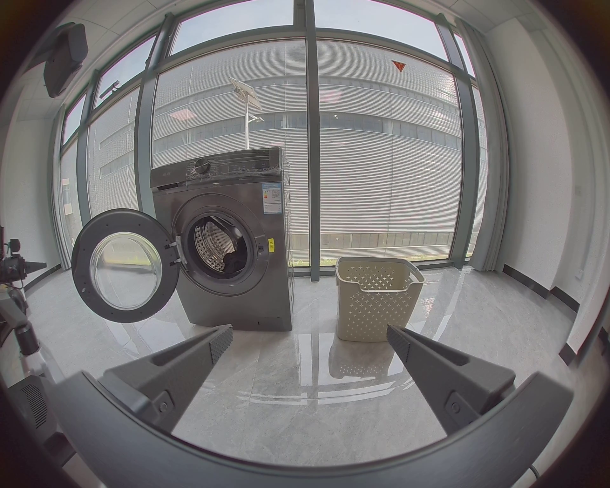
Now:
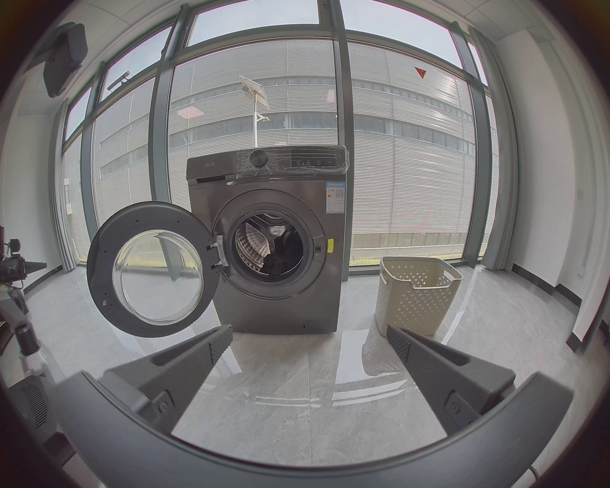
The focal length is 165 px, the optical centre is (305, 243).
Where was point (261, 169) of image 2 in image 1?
[205, 175]
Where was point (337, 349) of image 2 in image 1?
[289, 348]
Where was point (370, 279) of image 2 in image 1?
hidden
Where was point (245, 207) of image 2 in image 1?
[195, 211]
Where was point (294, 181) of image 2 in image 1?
[233, 185]
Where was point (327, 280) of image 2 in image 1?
[272, 278]
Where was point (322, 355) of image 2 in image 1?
[274, 352]
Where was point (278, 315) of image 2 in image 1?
[234, 311]
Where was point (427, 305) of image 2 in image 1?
[383, 309]
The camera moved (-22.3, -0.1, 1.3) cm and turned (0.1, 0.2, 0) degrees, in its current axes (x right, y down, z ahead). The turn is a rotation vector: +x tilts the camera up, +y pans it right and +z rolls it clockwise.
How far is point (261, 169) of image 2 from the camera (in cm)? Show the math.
Same point in image 1: (205, 175)
Lens distortion: too large to triangulate
Depth ≈ 50.8 cm
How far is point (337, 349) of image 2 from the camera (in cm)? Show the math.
Same point in image 1: (289, 348)
Lens distortion: too large to triangulate
Depth ≈ 67.6 cm
